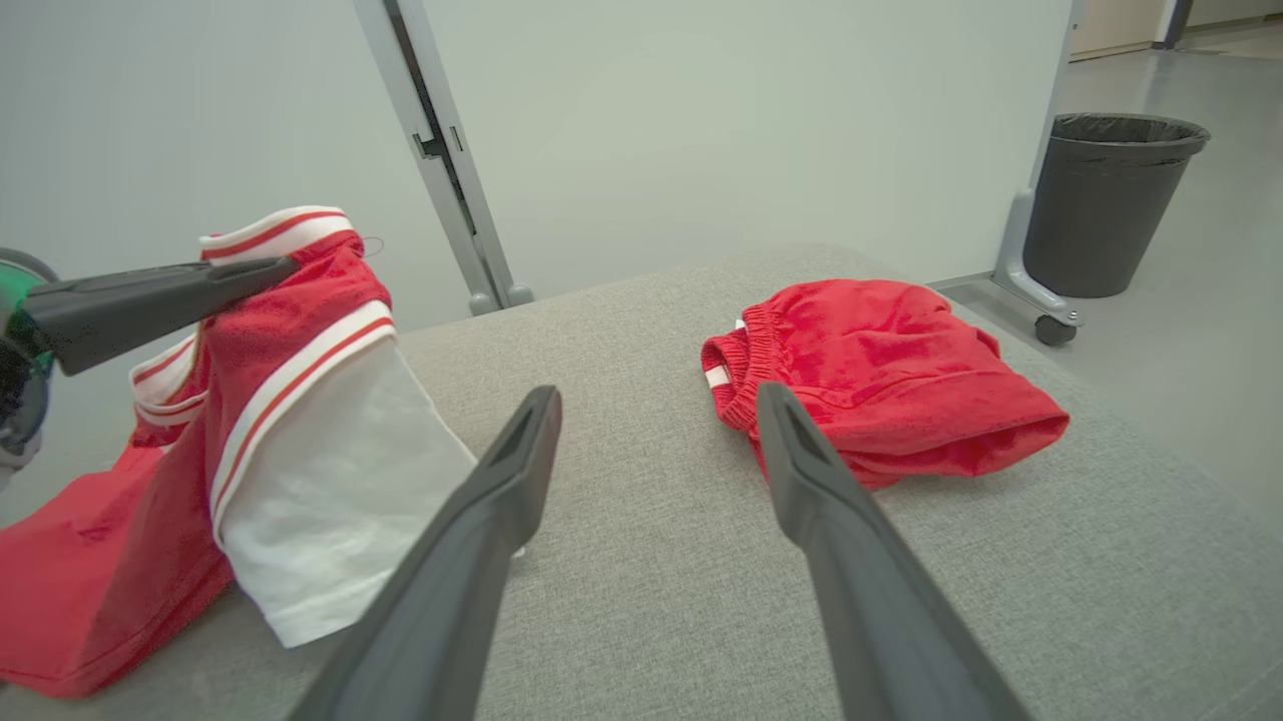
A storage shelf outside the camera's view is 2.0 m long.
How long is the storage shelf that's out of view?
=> The storage shelf is 2.0 m long.
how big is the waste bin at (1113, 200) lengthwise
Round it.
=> 15 in.
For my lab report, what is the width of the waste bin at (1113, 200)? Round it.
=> 10 in.
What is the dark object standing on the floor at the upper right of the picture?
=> A trash can with a liner
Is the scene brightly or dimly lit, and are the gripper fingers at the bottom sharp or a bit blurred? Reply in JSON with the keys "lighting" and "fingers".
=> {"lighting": "bright", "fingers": "a bit blurred"}
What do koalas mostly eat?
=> Koalas mostly eat eucalyptus leaves.
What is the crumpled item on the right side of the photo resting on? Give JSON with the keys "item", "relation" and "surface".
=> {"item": "crumpled red cloth", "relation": "on", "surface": "gray tabletop"}
